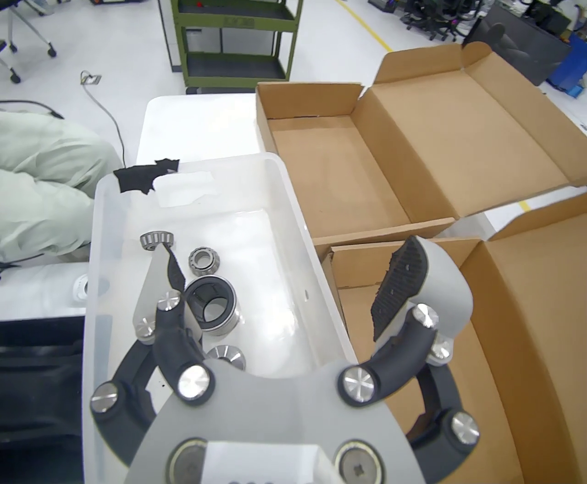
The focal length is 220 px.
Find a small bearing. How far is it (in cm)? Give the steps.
Location: (204, 262)
Edge pixels: (189, 263), (219, 258)
Apparent span = √((219 - 189)² + (263 - 258)²) = 30 px
Actual span ≈ 3.7 cm
Depth = focal length × actual span / apparent span = 220 × 3.7 / 30 = 27.1 cm
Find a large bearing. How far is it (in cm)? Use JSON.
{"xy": [214, 305], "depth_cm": 23.4}
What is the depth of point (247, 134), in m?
0.407
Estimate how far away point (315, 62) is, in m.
1.745
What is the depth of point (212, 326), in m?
0.192
